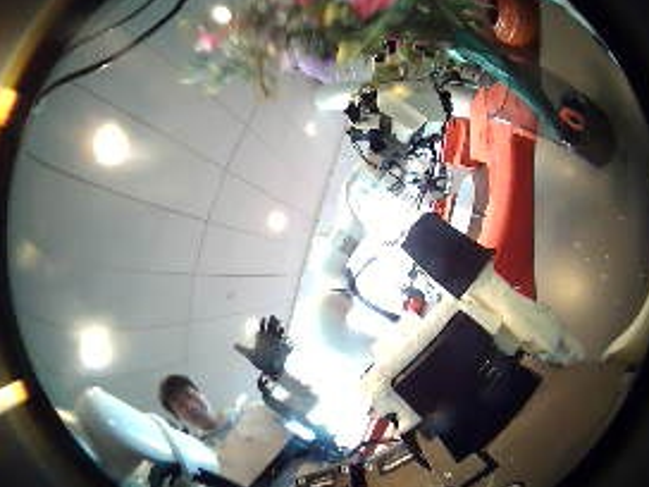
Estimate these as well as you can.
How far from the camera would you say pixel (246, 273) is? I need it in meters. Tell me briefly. Estimated at 2.42m.
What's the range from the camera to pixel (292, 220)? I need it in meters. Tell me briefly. It's about 3.18m away.
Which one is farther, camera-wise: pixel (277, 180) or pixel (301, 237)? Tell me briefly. Pixel (301, 237) is more distant.
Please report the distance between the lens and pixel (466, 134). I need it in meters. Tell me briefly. I'd say 1.92m.
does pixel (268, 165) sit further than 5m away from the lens no
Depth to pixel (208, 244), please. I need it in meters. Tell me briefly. 1.83m from the camera.
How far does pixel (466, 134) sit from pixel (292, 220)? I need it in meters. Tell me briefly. Best guess: 3.19m.
